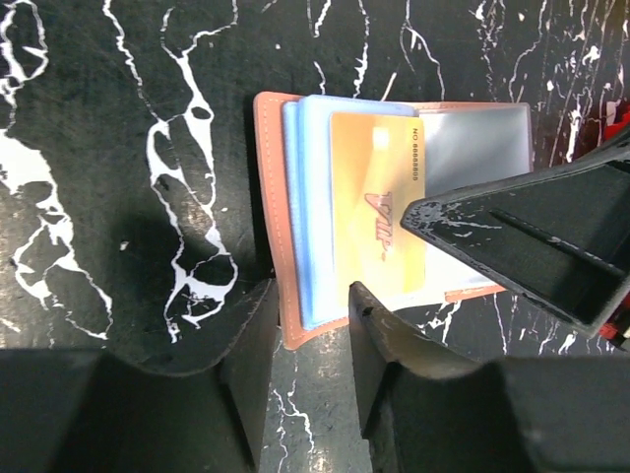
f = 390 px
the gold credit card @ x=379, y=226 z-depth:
17.7 centimeters.
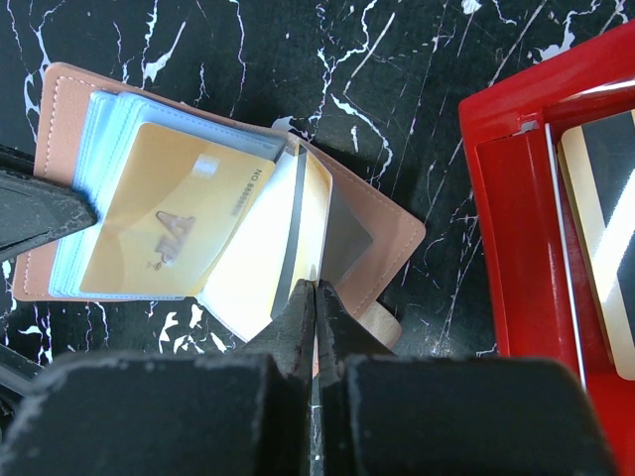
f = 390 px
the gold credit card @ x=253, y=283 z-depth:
18.4 centimeters.
